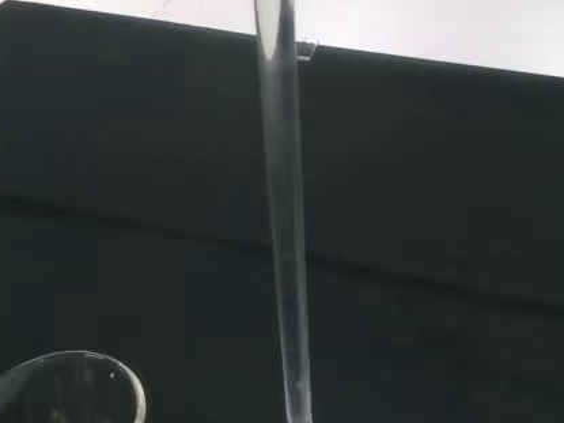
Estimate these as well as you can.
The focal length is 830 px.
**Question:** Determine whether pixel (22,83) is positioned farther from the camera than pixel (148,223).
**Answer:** yes

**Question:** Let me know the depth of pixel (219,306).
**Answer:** 53.0 centimetres

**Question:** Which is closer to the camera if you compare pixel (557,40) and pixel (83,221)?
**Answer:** pixel (83,221)

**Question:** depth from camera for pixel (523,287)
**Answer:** 55.4 centimetres

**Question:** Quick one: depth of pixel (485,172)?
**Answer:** 66.2 centimetres

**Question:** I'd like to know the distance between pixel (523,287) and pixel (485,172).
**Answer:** 13.5 centimetres

